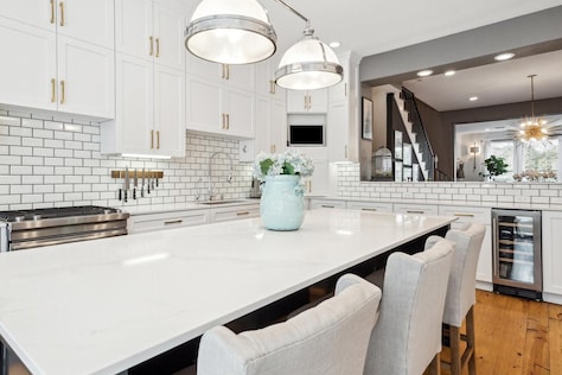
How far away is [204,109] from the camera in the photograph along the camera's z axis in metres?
3.56

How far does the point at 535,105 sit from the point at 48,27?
871 cm

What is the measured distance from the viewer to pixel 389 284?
1.15 metres

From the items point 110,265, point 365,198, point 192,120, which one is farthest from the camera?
point 365,198

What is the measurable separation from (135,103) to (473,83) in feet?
19.0

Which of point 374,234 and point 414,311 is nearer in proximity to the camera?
point 414,311

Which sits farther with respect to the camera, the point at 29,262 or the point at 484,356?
the point at 484,356

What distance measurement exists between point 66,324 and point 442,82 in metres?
6.66

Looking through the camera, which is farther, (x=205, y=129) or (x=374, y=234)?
(x=205, y=129)

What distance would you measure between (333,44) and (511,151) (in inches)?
323

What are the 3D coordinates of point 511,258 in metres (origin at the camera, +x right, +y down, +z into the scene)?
(2.25, 0.68, 3.47)

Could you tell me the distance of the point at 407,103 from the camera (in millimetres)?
6904

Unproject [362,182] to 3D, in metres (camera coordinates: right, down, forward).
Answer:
(1.09, -0.08, 4.69)

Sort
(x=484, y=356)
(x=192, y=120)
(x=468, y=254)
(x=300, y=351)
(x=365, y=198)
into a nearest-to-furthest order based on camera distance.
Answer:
1. (x=300, y=351)
2. (x=468, y=254)
3. (x=484, y=356)
4. (x=192, y=120)
5. (x=365, y=198)

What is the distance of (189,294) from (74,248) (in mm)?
787

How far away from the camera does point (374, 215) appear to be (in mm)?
2580

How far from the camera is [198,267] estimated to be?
1097 mm

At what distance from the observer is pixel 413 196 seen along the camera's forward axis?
4.24m

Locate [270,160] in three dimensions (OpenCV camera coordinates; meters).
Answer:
(-0.06, -0.14, 1.79)

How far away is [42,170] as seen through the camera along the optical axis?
8.59ft

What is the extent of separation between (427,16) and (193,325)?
3.89 metres

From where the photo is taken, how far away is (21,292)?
0.83m

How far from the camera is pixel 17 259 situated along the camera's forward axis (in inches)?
45.7
